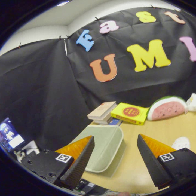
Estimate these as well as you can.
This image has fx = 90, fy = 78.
What's the camera depth reading for pixel <170, 88>?
(1) 92.4 cm
(2) 227.4 cm
(3) 145.0 cm
(4) 58.9 cm
-> (4) 58.9 cm
Tell me the distance between the camera and pixel <56, 69>.
(1) 27.9 cm
(2) 95.6 cm
(3) 63.4 cm
(4) 42.1 cm
-> (2) 95.6 cm
Along the optical axis, what's the offset from pixel <151, 161> to pixel <111, 147>?
(1) 11.0 cm
(2) 19.9 cm
-> (2) 19.9 cm
